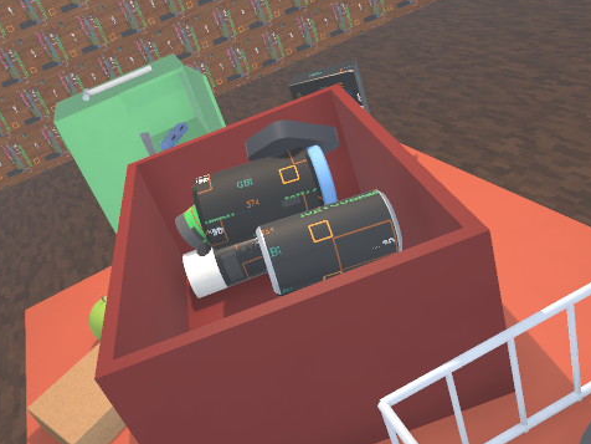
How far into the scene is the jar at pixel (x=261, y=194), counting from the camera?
Looks like 59.4 cm.
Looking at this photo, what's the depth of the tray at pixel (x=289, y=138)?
About 60.8 cm.
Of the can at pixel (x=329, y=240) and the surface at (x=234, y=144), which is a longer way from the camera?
I think the surface at (x=234, y=144).
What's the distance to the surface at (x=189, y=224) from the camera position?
Looks like 70.0 cm.
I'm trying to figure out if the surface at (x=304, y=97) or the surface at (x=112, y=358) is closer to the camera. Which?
Looks like the surface at (x=112, y=358).
